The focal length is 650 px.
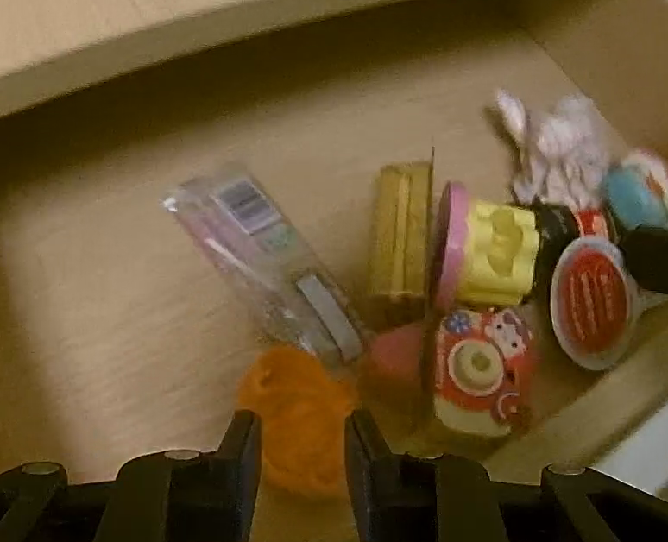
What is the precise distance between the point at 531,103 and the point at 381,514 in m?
0.30

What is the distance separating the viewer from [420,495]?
3.88 inches

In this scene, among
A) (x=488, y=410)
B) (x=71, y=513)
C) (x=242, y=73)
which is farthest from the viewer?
(x=242, y=73)

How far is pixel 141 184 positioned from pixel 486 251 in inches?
5.87

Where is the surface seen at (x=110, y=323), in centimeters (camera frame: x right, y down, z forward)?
(-8.7, 2.0, 24.1)

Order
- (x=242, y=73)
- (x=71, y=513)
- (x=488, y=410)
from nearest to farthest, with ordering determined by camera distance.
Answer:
(x=71, y=513) → (x=488, y=410) → (x=242, y=73)

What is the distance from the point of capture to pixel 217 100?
11.95 inches

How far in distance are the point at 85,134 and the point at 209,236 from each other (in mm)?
82

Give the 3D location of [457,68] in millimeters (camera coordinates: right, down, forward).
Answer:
(70, -113, 346)

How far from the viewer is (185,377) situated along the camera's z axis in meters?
0.24

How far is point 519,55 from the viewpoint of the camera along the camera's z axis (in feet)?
1.19

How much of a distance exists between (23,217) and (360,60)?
0.19 meters

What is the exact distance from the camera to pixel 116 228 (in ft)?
0.86

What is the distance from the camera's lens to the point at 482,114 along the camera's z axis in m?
0.33

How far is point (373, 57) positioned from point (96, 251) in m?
0.18

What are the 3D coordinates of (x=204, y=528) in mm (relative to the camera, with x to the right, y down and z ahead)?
(-20, 40, 93)

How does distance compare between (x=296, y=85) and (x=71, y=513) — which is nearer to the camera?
(x=71, y=513)

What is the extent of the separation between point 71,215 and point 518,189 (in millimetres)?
210

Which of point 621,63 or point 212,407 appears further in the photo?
point 621,63

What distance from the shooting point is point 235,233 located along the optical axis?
0.879 ft

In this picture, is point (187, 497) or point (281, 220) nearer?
point (187, 497)

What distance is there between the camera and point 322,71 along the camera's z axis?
0.32m

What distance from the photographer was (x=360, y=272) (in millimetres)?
271
